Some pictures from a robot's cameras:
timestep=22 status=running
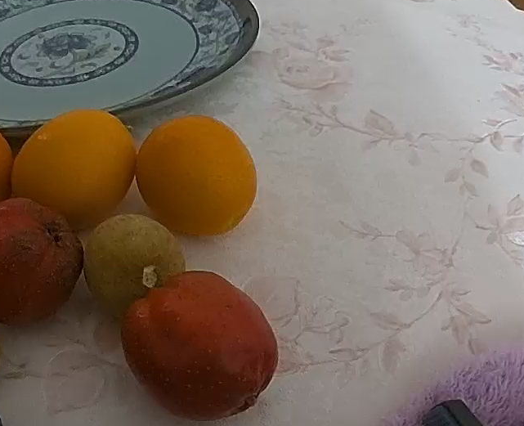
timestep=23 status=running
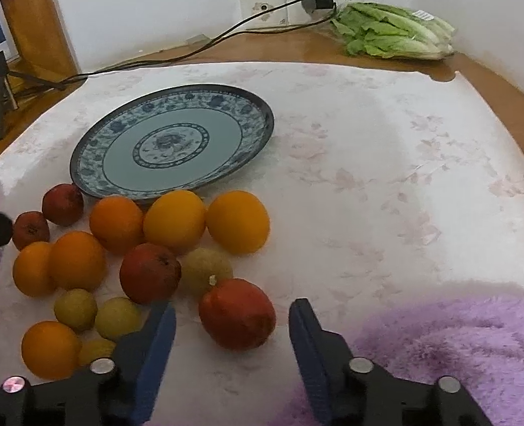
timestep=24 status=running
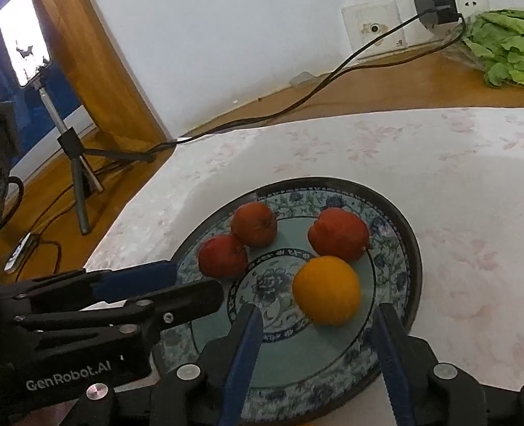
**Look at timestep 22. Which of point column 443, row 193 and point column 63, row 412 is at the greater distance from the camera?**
point column 443, row 193

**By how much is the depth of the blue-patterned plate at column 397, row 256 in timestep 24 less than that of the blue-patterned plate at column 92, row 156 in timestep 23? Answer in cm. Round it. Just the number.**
8

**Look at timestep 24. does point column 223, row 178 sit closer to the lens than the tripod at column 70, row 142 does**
yes

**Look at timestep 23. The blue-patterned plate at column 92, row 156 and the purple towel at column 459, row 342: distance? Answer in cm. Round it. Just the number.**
29

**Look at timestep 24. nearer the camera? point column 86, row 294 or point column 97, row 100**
point column 86, row 294

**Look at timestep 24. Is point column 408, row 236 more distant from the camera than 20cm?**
no

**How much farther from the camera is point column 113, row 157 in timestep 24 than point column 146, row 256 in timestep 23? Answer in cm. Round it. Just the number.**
37

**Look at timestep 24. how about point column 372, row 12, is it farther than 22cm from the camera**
yes

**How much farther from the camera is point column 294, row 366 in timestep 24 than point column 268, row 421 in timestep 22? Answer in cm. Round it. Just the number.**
4

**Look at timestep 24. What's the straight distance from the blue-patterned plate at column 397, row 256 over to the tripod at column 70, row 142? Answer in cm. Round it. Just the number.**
48

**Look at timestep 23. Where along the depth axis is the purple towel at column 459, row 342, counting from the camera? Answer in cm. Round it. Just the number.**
10

